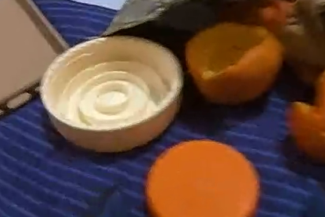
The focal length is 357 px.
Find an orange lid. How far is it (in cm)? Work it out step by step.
Location: (202, 193)
Edge pixels: (145, 198), (260, 192)
Apparent size = sqrt((260 - 145)**2 + (198 - 192)**2) = 115 px
True size ~ 3.9 cm
Distance from the camera = focal length * true size / apparent size = 357 * 3.9 / 115 = 12.1 cm
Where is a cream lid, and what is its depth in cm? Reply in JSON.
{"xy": [111, 100], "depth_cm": 15.6}
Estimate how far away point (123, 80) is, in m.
0.163
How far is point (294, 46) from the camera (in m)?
0.156
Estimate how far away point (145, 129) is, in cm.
13.4
